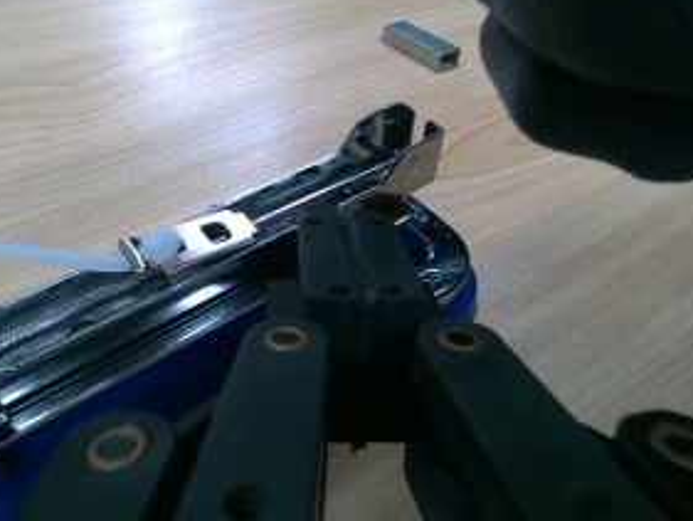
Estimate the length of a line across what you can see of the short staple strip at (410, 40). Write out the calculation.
Actual span ≈ 3.8 cm
Edge pixels: (384, 27), (457, 64)
Span in pixels = √((457 − 384)² + (64 − 27)²) = 82 px
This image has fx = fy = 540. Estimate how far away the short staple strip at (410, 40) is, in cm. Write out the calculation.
Depth = focal length × actual span / span in pixels = 540 × 3.8 / 82 = 25.0 cm
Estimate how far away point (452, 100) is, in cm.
21.0
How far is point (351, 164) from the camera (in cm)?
10.8
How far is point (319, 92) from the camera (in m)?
0.212
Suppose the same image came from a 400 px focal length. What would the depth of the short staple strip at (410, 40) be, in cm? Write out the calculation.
Depth = focal length × actual span / span in pixels = 400 × 3.8 / 82 = 18.5 cm
